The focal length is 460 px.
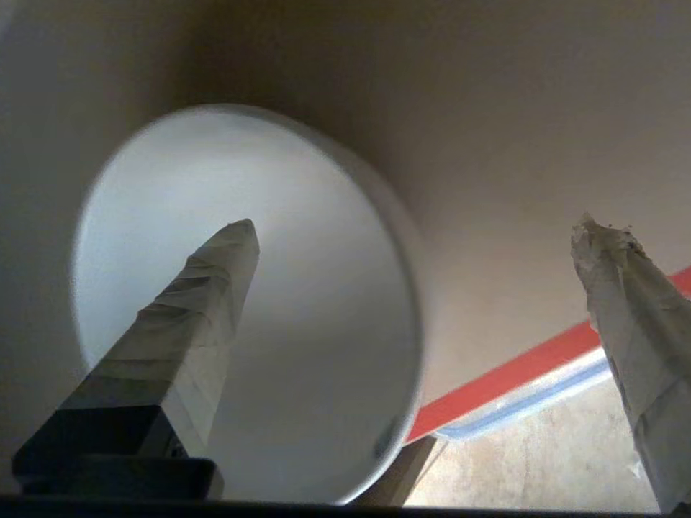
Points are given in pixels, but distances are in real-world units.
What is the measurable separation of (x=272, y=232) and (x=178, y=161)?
0.123ft

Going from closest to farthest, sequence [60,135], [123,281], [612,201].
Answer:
[612,201] < [123,281] < [60,135]

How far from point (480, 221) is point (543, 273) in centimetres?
2.8

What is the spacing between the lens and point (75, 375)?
0.882 feet

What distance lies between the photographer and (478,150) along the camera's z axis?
0.519 ft

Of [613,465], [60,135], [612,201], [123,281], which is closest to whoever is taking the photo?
[612,201]

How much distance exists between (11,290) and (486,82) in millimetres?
286

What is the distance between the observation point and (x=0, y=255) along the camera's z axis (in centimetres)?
28.5

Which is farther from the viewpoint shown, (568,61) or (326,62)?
(326,62)

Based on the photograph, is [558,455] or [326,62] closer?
[326,62]

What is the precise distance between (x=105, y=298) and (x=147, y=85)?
0.108 meters

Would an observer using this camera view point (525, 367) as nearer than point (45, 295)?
Yes

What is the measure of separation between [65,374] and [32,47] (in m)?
0.178

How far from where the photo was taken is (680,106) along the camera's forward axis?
12.8cm

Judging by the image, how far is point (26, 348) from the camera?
28.3 centimetres

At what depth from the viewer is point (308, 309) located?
16.6 cm

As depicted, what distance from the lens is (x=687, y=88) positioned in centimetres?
12.7

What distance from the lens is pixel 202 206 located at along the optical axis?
162mm

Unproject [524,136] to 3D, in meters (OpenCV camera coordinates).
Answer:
(0.060, -0.041, 0.151)

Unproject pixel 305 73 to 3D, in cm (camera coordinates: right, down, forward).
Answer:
(-1.5, -7.3, 18.4)

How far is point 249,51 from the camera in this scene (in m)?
0.194

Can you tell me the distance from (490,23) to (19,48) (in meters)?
0.248

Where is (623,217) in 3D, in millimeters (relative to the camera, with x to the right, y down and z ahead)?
(88, -13, 139)
